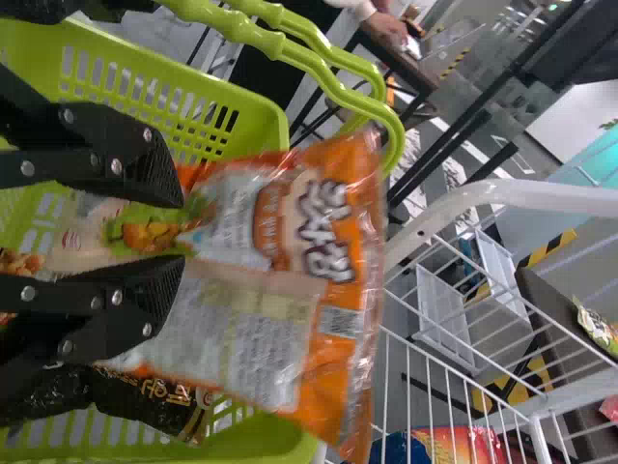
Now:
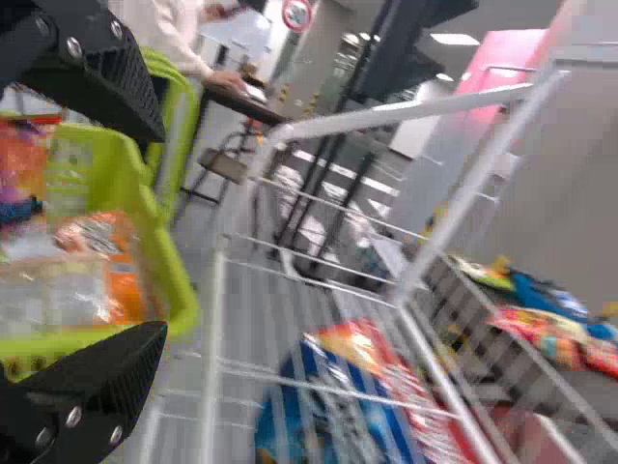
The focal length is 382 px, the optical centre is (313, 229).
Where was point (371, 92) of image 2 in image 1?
[543, 75]
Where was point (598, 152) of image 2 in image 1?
out of view
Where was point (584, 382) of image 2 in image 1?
out of view
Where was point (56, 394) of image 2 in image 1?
on the gripper
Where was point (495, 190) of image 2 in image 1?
out of view
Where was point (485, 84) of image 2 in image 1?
out of view
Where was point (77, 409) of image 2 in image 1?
on the gripper
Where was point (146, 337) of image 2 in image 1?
on the gripper
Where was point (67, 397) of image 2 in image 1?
on the gripper
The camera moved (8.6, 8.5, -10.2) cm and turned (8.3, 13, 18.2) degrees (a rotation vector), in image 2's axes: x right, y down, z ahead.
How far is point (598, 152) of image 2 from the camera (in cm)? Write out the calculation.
Match in image 1: out of view, so can't triangulate
Estimated depth ≈ 150.1 cm
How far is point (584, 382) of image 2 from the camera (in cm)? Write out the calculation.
Match in image 1: out of view, so can't triangulate
Estimated depth ≈ 102.7 cm
